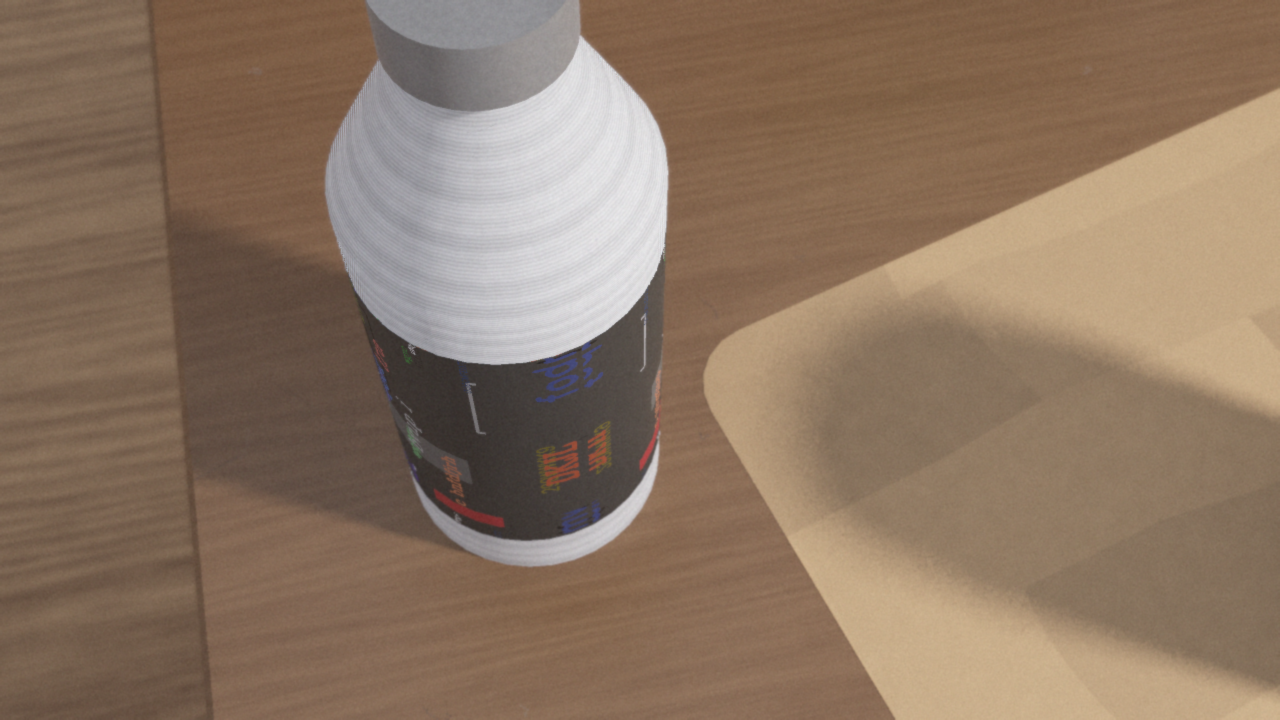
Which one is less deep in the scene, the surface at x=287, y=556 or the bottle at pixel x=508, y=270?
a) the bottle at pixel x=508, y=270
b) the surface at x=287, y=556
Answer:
a
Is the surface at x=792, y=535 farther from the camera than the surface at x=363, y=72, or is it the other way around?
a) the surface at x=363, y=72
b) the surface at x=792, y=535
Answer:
a
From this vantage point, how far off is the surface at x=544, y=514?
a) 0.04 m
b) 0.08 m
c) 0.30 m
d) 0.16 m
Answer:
c
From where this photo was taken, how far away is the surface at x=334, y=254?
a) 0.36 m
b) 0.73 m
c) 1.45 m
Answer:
a
